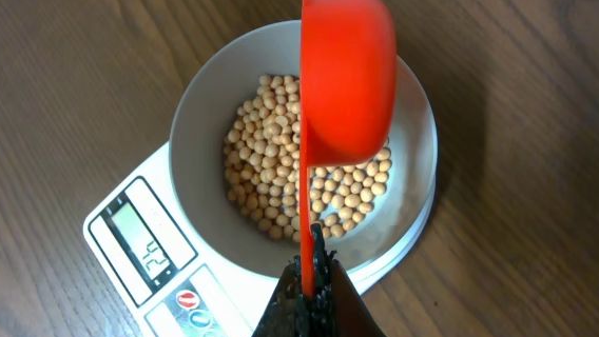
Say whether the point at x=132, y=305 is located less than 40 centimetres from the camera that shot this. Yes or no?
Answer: Yes
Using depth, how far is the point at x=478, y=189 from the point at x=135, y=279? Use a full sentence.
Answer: The actual distance between the point at x=478, y=189 and the point at x=135, y=279 is close to 22.9 centimetres.
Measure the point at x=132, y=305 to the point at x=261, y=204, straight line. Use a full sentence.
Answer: From the point at x=132, y=305 to the point at x=261, y=204 it is 11.6 centimetres.
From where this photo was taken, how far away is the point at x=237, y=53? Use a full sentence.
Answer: The z-distance from the camera to the point at x=237, y=53 is 16.8 centimetres.
